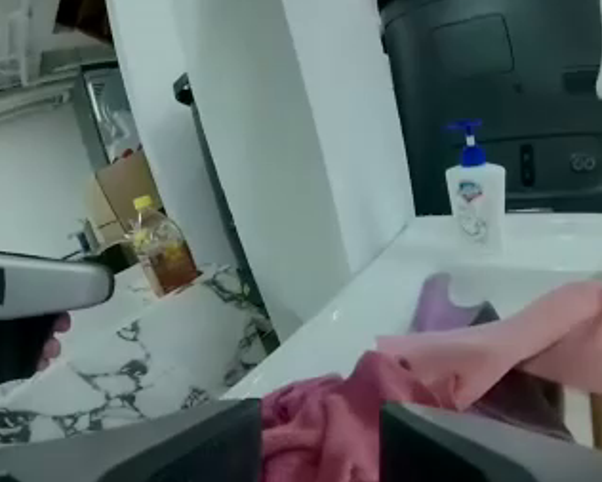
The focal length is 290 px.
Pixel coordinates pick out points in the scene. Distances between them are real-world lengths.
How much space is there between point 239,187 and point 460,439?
416 millimetres

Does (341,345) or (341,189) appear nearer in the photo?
(341,345)

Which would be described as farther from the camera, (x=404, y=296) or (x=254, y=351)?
(x=254, y=351)

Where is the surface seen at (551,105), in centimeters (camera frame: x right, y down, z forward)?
(46.6, -26.8, 40.8)

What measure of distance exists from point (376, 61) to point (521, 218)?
0.323 meters

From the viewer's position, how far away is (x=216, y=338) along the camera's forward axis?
48.1cm

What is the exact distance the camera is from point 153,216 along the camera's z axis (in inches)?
19.28

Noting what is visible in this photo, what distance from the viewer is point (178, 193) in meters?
1.142

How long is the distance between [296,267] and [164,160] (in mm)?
955

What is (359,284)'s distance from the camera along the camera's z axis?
0.325 meters

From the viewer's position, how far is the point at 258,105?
1.125 ft

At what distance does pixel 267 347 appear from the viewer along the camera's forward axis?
57.0 centimetres

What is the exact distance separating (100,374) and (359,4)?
0.669 metres

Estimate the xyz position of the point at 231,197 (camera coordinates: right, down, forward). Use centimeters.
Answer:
(-11.1, -7.0, 45.3)

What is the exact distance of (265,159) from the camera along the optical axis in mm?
371

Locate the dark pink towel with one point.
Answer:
[313,475]

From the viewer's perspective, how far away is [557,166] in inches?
17.23

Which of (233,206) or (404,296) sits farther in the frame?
(233,206)
